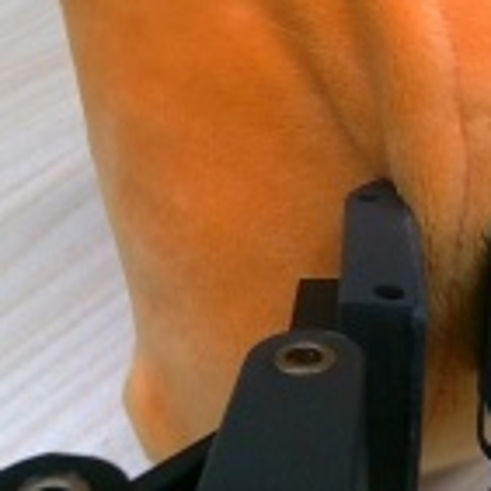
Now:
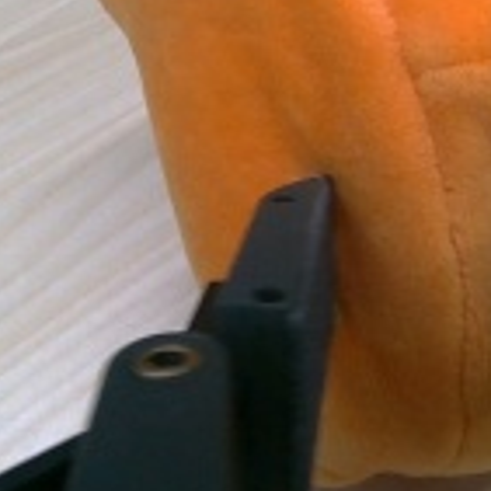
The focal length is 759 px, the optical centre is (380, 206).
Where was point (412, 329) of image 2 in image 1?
hidden
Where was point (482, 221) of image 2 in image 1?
hidden
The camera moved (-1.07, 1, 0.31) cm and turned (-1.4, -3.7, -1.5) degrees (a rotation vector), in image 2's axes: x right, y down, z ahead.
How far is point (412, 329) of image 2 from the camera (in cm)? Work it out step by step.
Same point in image 1: hidden, so can't triangulate
Depth ~ 10.1 cm
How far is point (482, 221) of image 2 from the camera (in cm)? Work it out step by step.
Same point in image 1: hidden, so can't triangulate
Depth ~ 9.8 cm
